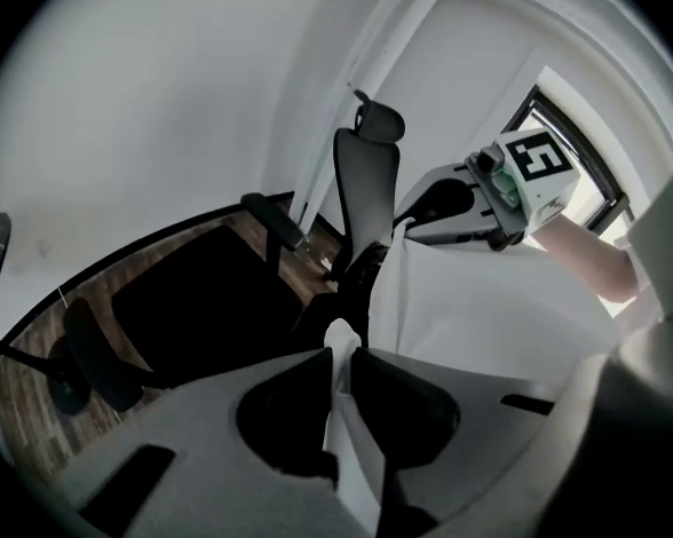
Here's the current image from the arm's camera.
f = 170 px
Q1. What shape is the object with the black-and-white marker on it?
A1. Roughly a cube

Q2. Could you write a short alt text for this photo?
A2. A gripper holds white fabric in a room with office chairs and a wooden floor, while another gripper is held up nearby.

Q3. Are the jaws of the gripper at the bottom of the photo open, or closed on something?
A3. Closed on white fabric

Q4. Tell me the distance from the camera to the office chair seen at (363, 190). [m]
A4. 0.613 meters

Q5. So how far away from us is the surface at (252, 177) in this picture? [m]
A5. 1.160 meters

